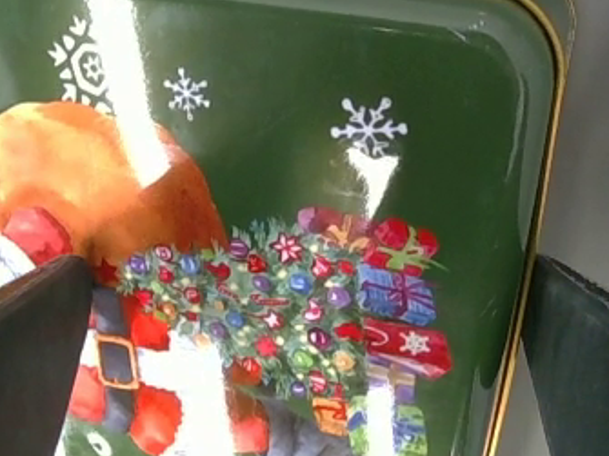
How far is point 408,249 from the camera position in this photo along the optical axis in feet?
0.398

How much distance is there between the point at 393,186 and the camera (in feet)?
0.383

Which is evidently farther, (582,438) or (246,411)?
(246,411)

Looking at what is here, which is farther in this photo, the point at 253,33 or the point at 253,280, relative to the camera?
the point at 253,280

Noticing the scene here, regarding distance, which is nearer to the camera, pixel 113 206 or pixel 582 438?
pixel 582 438

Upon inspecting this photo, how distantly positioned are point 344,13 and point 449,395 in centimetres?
7.0

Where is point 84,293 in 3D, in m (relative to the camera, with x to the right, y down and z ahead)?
(-0.045, 0.013, 0.147)

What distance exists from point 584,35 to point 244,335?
97mm

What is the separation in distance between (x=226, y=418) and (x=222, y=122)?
66 mm

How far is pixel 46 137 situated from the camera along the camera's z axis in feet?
0.456

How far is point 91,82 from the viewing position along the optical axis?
13.0 cm

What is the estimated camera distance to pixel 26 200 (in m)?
0.148

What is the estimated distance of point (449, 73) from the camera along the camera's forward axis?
10.6 centimetres

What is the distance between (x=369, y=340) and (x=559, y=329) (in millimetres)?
33

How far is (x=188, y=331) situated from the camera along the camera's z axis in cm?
14.7

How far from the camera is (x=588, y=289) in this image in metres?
0.119

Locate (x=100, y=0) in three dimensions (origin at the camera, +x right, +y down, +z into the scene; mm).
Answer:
(-35, -39, 121)

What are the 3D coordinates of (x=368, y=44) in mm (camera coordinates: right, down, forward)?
(10, -28, 107)

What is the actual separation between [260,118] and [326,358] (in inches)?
1.89

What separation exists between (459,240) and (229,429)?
0.069 meters

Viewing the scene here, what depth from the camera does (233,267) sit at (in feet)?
0.445
